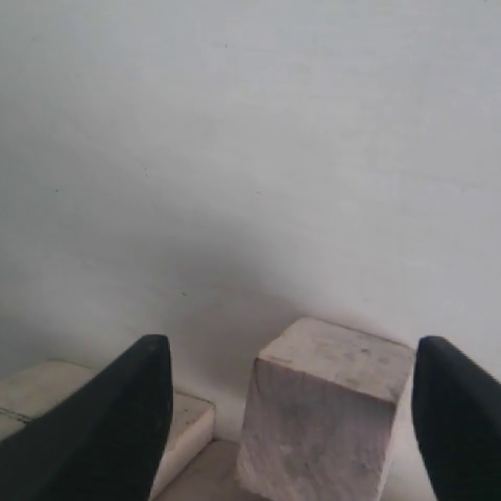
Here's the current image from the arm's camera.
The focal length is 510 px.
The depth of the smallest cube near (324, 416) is 0.128 m.
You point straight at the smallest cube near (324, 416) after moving 0.009 m to the right and 0.016 m down.
